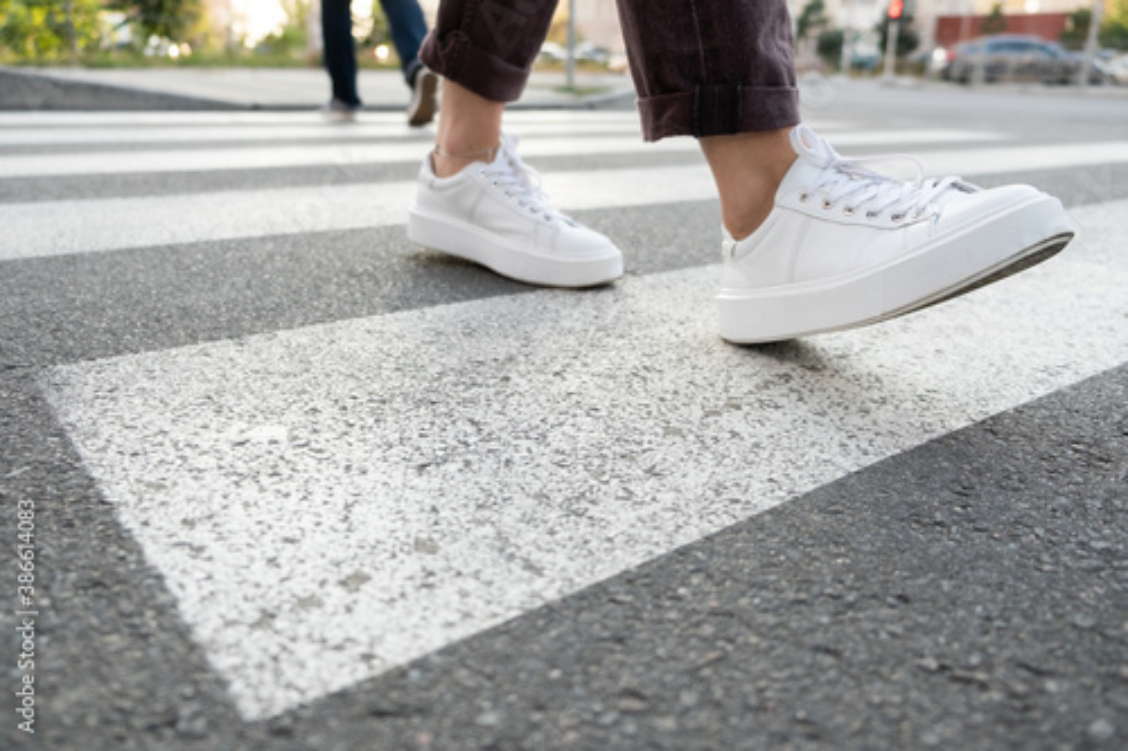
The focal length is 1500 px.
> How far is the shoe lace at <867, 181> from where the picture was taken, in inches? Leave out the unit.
45.5
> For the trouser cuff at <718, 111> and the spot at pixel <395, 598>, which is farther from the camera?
trouser cuff at <718, 111>
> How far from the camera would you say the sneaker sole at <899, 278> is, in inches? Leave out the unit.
43.2
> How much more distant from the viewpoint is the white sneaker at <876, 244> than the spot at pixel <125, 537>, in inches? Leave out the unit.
9.7
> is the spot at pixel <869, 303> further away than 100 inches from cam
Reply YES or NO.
NO
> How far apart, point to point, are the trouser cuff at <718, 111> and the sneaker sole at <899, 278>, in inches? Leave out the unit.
7.3
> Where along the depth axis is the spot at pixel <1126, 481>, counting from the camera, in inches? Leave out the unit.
38.2
